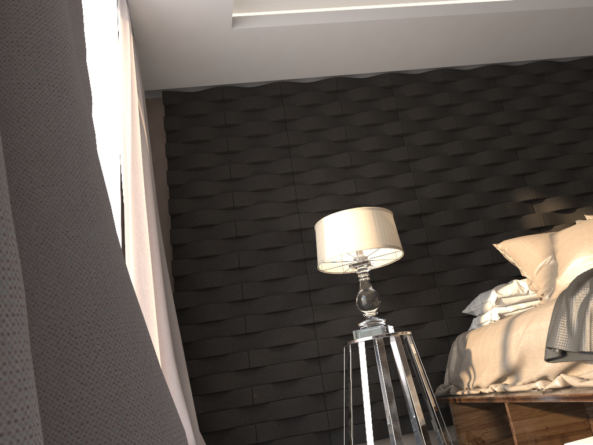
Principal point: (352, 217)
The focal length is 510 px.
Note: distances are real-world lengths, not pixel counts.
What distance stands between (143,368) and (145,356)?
0.4 inches

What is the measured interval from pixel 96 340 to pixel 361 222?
7.24 feet

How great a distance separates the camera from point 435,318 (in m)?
3.15

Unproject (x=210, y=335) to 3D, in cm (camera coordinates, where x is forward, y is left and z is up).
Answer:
(298, 83, -69)

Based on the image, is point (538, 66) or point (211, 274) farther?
point (538, 66)

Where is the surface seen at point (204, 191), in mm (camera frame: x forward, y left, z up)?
(3237, 943, 165)

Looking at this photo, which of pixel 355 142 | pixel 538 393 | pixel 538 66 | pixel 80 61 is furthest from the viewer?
pixel 538 66

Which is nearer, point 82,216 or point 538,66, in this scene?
point 82,216

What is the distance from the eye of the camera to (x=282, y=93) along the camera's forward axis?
3549 millimetres

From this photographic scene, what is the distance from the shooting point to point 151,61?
10.4 ft

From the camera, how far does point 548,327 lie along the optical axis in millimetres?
1856

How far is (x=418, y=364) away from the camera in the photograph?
242 centimetres

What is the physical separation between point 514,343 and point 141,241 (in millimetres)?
1692

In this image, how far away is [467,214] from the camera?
3399mm

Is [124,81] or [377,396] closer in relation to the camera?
[124,81]

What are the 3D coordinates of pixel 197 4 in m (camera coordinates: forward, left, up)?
(2.80, 0.85, 1.17)

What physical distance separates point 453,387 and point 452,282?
0.68 m

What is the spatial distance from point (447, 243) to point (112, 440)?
307cm

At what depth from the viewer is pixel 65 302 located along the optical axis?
35 centimetres

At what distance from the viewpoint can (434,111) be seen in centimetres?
363

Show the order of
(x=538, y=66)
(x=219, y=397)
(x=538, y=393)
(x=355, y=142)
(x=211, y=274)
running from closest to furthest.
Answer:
(x=538, y=393), (x=219, y=397), (x=211, y=274), (x=355, y=142), (x=538, y=66)

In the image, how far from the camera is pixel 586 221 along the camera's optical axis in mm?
2445

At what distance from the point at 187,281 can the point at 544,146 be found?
8.43ft
